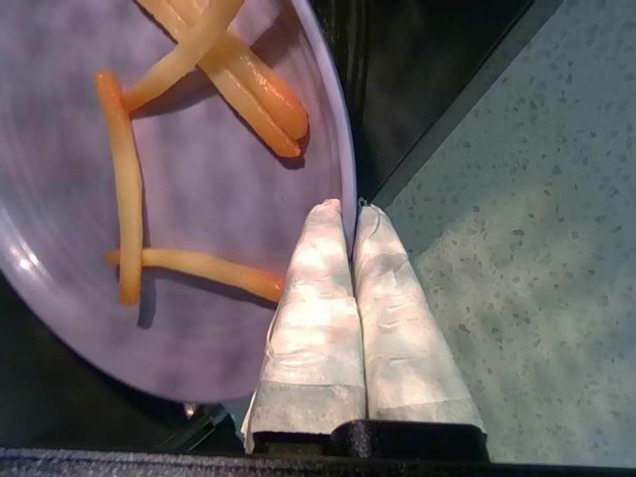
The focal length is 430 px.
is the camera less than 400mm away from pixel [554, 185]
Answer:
Yes
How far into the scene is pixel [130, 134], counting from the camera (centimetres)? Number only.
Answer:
17.5
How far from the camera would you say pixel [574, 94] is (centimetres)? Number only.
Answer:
15.4
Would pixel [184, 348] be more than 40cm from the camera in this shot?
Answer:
No
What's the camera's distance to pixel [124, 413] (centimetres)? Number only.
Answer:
28.7
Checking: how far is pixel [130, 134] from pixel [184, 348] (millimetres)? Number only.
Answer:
94
